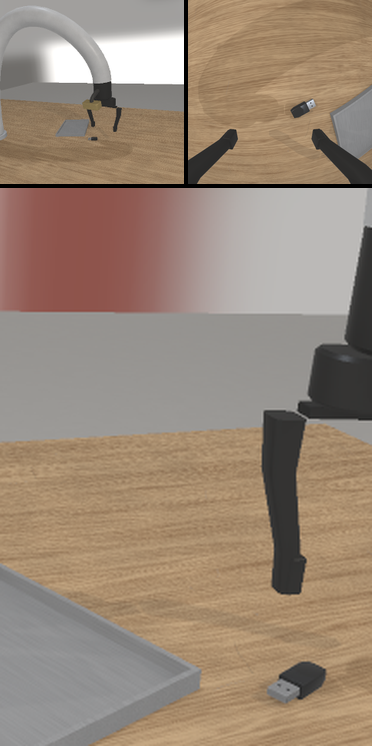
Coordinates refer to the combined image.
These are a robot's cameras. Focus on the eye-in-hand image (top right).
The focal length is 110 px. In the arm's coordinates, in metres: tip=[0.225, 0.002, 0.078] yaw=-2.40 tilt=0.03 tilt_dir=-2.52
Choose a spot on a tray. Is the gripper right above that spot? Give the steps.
Tray: at (359, 122)
Where the gripper would land: (273, 117)
Error right in the image ≈ 0.169 m
Error up in the image ≈ -0.023 m
Image right, in the arm's axes = (cos(yaw), sin(yaw)) = (cos(-2.40), sin(-2.40)) = (-0.737, -0.675)
Image up, in the arm's axes = (-sin(yaw), cos(yaw)) = (0.675, -0.737)
Move = error right × image right + error up × image up = 0.169 × (-0.737, -0.675) + (-0.023) × (0.675, -0.737) = (-0.140, -0.097) m
Target = tip + move = (0.225, 0.002) + (-0.140, -0.097) = (0.085, -0.095) m
Distance to move = √((-0.140)² + (-0.097)²) = 0.170 m
Lined up (within 0.02 m)? 0.170 ≥ 0.02, so no
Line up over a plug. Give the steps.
Plug: at (302, 108)
Where the gripper would land: (273, 117)
Error right in the image ≈ 0.041 m
Error up in the image ≈ 0.017 m
Image right, in the arm's axes = (cos(yaw), sin(yaw)) = (cos(-2.40), sin(-2.40)) = (-0.737, -0.675)
Image up, in the arm's axes = (-sin(yaw), cos(yaw)) = (0.675, -0.737)
Move = error right × image right + error up × image up = 0.041 × (-0.737, -0.675) + 0.017 × (0.675, -0.737) = (-0.019, -0.040) m
Target = tip + move = (0.225, 0.002) + (-0.019, -0.040) = (0.206, -0.038) m
Distance to move = √((-0.019)² + (-0.040)²) = 0.044 m
Already lined up (within 0.02 m)? 0.044 ≥ 0.02, so no
